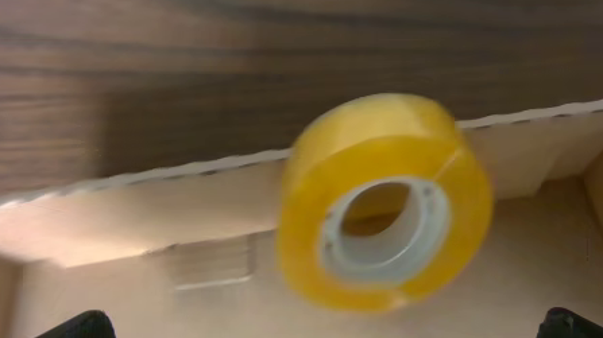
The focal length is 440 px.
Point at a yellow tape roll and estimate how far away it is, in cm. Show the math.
Location: (381, 167)
Edge pixels: (282, 202), (491, 202)
Apparent size = 491 - 282 = 209 px
True size ~ 4.9 cm
Depth = focal length * true size / apparent size = 440 * 4.9 / 209 = 10.3 cm
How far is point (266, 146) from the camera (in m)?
0.19
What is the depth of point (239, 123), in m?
0.19
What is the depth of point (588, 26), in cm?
18.9
